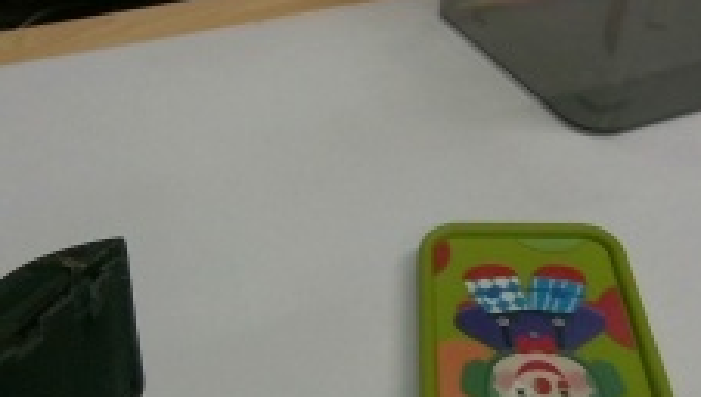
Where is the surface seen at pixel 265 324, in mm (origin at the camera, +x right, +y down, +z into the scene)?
(-29, 44, 237)

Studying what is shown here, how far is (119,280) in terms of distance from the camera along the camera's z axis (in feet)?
0.275

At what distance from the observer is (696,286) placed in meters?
0.238

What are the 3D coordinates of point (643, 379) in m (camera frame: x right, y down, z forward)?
(0.090, 0.055, 0.196)

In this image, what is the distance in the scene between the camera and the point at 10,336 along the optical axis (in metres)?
0.068

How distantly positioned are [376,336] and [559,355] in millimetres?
62

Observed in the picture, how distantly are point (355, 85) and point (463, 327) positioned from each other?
0.181 m

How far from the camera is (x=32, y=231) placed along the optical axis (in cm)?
28.1

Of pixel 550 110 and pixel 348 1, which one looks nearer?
pixel 550 110

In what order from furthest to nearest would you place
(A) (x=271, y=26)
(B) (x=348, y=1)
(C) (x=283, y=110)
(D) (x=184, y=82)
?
1. (B) (x=348, y=1)
2. (A) (x=271, y=26)
3. (D) (x=184, y=82)
4. (C) (x=283, y=110)

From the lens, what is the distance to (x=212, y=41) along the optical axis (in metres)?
0.407

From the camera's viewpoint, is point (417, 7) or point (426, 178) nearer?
point (426, 178)

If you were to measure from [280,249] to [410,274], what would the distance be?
0.053 meters

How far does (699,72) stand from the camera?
311 mm

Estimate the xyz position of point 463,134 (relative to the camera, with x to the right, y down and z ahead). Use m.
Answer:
(0.055, -0.030, 0.321)

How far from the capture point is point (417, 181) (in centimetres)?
29.5

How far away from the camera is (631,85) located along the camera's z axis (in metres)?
0.300

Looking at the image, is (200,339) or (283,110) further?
(283,110)

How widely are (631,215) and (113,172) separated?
22.6 cm

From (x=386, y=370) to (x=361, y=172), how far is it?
10.8cm

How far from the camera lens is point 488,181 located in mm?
292

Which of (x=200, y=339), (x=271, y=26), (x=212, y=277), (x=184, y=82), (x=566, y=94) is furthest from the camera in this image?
(x=271, y=26)

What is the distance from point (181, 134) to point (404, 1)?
7.38 inches
